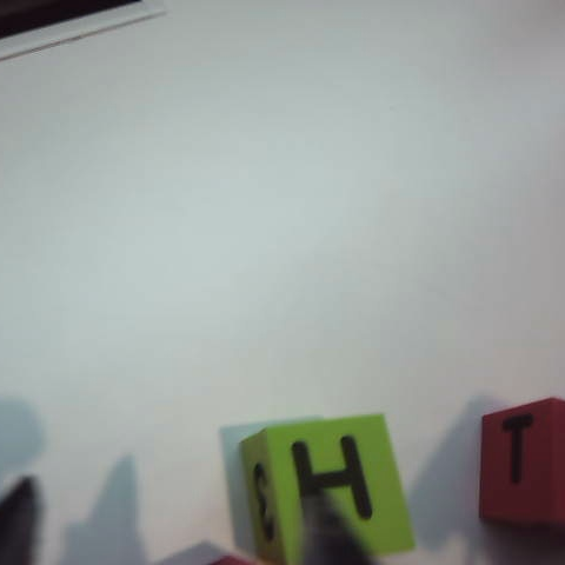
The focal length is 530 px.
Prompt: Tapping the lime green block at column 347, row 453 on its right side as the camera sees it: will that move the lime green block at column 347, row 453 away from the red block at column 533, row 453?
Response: yes

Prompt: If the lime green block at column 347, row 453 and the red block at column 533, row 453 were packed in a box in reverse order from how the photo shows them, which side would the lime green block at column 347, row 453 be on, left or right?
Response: right

